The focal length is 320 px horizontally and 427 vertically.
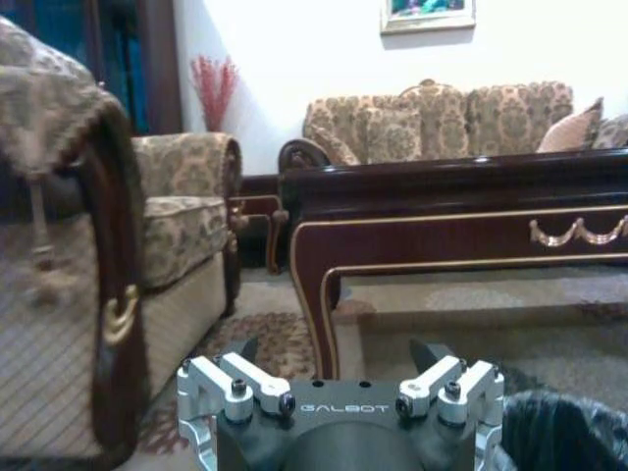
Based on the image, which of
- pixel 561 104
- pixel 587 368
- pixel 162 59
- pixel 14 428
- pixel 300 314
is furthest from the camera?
pixel 162 59

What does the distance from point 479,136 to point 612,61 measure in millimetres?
1284

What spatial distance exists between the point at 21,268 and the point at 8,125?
11.52 inches

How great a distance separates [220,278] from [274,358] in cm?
41.7

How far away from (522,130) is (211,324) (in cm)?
239.1

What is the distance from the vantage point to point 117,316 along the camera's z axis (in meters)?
0.73

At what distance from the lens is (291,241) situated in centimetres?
82.9

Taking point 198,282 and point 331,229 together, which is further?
point 198,282

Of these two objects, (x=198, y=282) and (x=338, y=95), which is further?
(x=338, y=95)

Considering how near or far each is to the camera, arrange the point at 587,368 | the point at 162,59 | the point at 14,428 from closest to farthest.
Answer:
the point at 14,428, the point at 587,368, the point at 162,59

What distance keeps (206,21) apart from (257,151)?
953 millimetres

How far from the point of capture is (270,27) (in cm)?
274.2

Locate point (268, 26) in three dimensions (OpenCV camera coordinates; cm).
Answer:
(-43.3, -136.0, 274.2)

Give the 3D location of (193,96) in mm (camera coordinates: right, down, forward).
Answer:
(-1115, -933, 2833)

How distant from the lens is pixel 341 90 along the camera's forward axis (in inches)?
108.50

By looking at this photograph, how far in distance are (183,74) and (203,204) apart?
6.979ft

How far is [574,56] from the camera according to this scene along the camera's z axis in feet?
8.55

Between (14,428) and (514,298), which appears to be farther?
(514,298)

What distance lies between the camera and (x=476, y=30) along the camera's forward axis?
104.06 inches

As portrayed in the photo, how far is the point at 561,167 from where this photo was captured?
754 millimetres

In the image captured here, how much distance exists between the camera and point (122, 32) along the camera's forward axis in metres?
2.52

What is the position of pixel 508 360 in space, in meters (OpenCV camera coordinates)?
(0.637, 0.314, 1.056)

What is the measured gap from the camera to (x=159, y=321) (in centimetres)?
92.0
